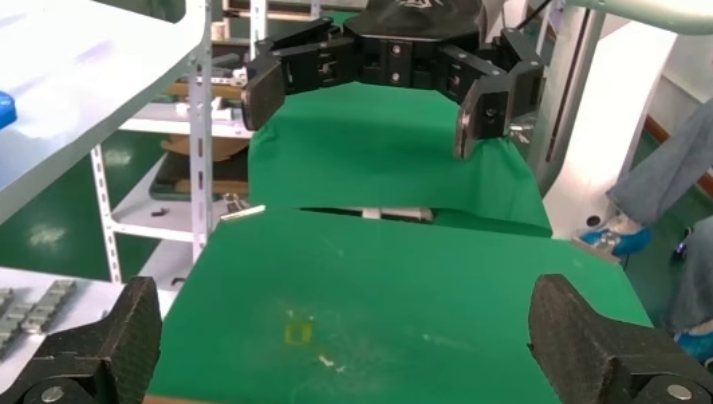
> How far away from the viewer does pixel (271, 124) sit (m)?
1.39 metres
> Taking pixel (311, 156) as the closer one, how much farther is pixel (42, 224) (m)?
0.78 metres
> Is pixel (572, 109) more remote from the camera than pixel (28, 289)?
yes
